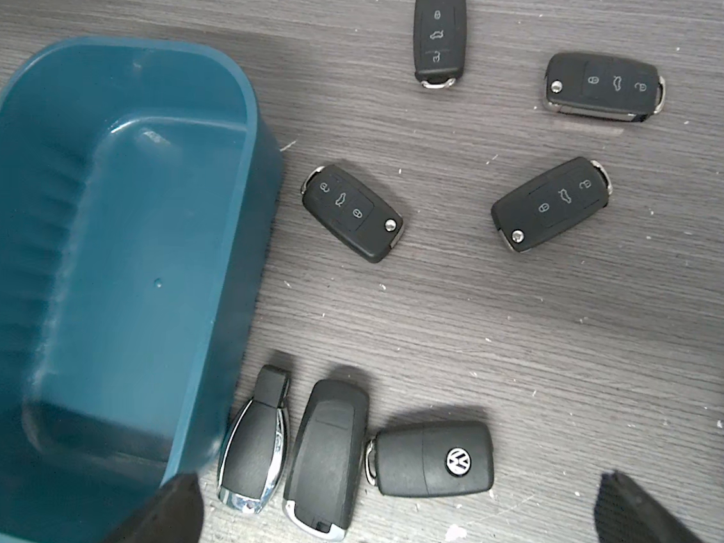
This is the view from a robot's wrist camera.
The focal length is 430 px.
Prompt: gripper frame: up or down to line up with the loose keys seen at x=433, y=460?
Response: The gripper should go down.

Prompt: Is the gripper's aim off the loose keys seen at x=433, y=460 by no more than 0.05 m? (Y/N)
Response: N.

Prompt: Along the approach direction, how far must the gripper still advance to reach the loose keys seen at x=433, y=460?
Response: That'd be 0.094 m.

